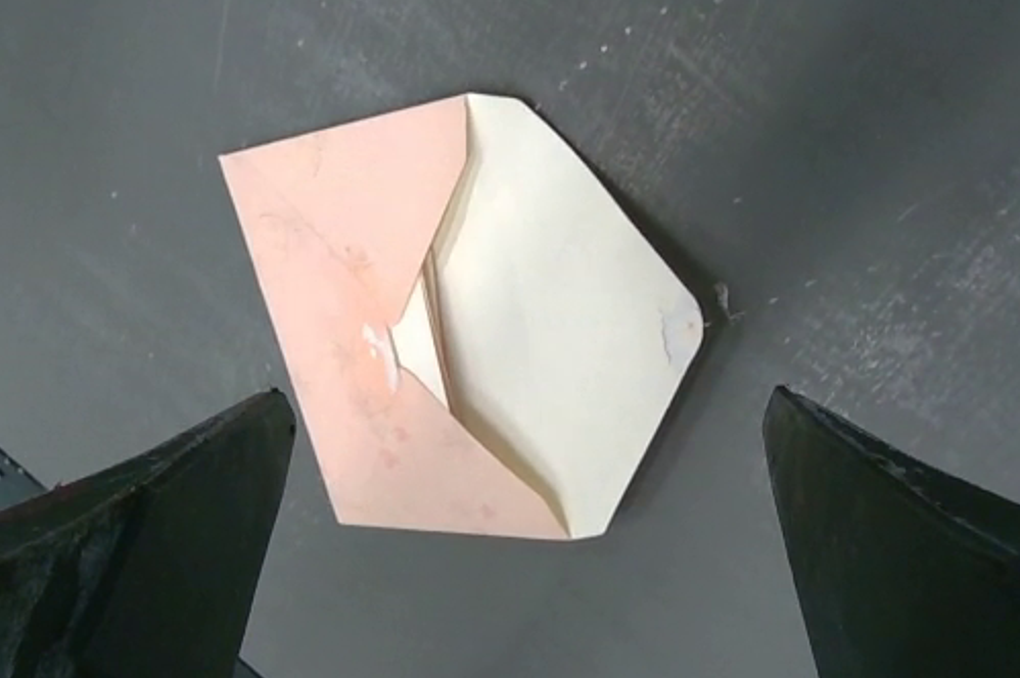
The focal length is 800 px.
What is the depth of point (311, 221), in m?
0.295
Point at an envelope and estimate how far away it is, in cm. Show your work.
Position in the image: (491, 340)
Edge pixels: (417, 106), (557, 537)
Apparent span = sqrt((557 - 417)^2 + (537 - 106)^2) = 453 px
Actual span ≈ 16.1 cm
Depth = focal length * actual span / apparent span = 800 * 16.1 / 453 = 28.4 cm
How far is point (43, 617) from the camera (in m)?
0.075
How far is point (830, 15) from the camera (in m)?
0.211
